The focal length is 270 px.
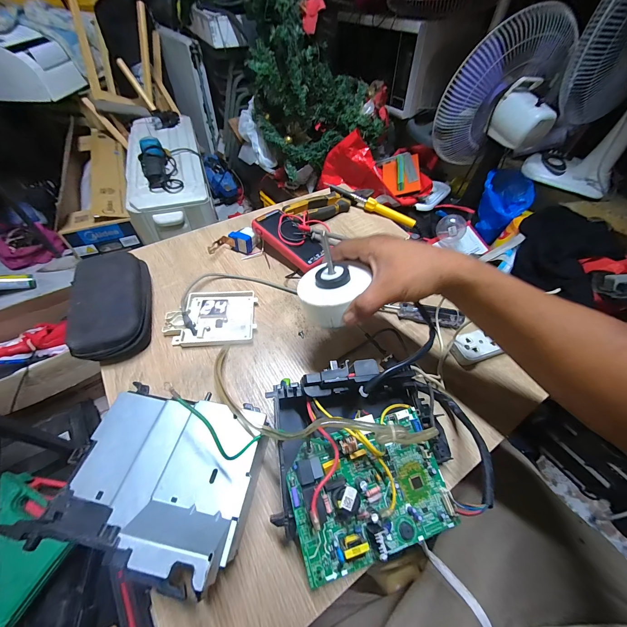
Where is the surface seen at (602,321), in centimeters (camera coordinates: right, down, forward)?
(26.5, 0.7, 25.1)

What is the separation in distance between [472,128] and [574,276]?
1.863 ft

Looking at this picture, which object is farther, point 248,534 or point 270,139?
point 270,139

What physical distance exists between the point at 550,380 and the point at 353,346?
22.7cm

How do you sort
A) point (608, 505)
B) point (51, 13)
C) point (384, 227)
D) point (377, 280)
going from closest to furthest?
point (377, 280) → point (384, 227) → point (608, 505) → point (51, 13)

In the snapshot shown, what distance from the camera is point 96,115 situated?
4.588 ft

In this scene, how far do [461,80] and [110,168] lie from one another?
1.49 meters

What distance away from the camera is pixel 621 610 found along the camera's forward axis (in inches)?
13.41

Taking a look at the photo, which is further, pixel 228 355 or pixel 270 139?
pixel 270 139

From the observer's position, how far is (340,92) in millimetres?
1020

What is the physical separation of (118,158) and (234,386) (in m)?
1.58

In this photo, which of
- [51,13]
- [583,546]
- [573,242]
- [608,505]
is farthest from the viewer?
[51,13]

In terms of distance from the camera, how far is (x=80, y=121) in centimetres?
150.8

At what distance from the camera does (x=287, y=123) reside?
1191mm

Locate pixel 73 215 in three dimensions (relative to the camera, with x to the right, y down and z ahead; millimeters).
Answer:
(-981, -400, 1118)

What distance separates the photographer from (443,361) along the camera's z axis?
1.346 feet

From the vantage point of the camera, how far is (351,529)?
0.26m

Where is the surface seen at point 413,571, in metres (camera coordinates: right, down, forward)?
(0.173, 0.447, 0.473)

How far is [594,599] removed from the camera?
35.0 centimetres

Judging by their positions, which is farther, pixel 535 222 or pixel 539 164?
pixel 539 164

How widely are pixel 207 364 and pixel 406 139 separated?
1319 millimetres

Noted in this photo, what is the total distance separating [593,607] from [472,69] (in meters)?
1.14

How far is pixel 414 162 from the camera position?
1122 millimetres
